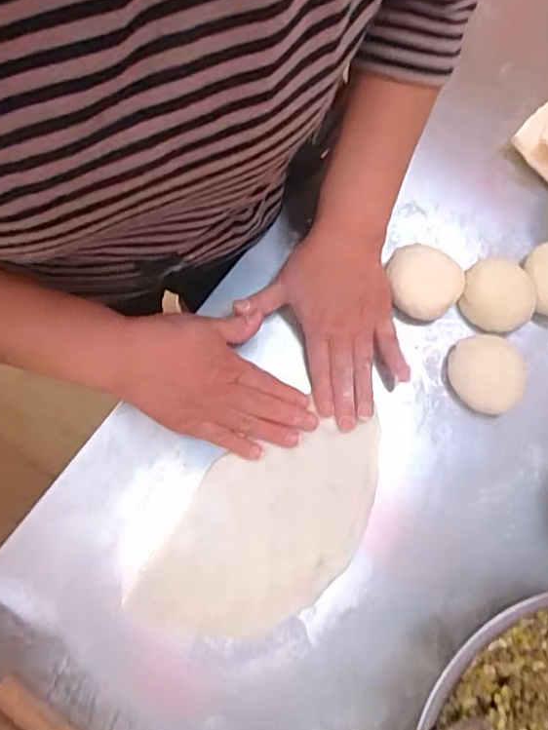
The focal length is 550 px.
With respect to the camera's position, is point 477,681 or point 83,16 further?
point 477,681

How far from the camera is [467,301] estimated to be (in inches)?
18.92

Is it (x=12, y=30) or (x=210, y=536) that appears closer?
(x=12, y=30)

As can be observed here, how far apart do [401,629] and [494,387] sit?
0.685 feet

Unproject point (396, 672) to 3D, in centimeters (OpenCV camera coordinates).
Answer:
(9.5, 23.8, 43.7)

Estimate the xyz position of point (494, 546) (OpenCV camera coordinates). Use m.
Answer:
(0.180, 0.147, 0.455)

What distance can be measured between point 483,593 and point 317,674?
0.145 meters

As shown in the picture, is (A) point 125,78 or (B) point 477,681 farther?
(B) point 477,681

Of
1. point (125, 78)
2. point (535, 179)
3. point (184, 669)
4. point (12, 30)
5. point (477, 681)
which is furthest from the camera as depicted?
point (535, 179)

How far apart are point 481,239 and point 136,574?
1.377ft

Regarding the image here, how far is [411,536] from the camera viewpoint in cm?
46.1

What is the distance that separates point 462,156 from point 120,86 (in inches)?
15.78

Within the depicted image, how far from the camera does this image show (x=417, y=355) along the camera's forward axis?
0.492m

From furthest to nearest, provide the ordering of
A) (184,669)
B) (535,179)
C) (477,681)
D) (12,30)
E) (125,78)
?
1. (535,179)
2. (184,669)
3. (477,681)
4. (125,78)
5. (12,30)

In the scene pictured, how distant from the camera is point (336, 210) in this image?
0.423 meters

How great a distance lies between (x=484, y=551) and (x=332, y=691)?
0.161 metres

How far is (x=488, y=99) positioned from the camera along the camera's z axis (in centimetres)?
53.8

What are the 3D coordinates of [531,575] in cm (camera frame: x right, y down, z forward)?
(20.5, 16.7, 44.4)

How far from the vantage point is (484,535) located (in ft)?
1.503

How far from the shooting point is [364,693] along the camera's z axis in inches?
17.10

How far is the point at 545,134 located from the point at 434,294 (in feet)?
0.646

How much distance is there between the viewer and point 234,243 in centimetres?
46.0

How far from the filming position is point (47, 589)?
0.439 metres
